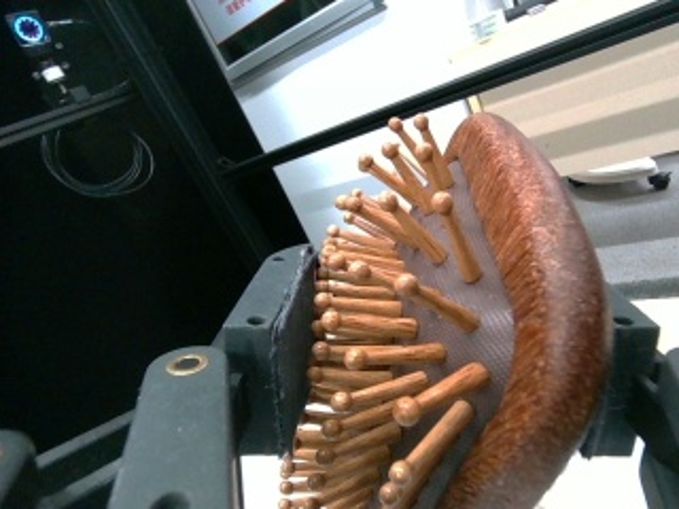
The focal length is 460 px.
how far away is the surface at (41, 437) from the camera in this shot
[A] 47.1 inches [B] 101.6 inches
[A]
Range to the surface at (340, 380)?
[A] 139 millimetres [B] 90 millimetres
[B]
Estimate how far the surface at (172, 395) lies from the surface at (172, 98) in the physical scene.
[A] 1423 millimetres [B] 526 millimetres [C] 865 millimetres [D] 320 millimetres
[A]
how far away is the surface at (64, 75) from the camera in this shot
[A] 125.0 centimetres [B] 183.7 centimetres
[A]
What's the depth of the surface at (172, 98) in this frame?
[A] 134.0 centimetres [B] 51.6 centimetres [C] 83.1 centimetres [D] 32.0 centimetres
[A]
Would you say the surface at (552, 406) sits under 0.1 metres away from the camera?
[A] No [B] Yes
[B]
